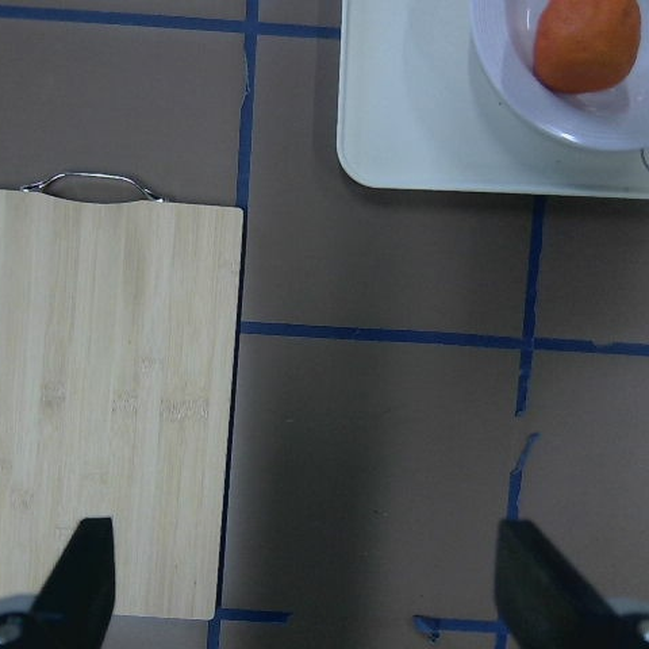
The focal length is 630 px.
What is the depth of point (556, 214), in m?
0.508
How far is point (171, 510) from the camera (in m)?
0.514
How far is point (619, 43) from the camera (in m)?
0.447
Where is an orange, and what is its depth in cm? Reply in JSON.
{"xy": [586, 46], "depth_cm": 45.0}
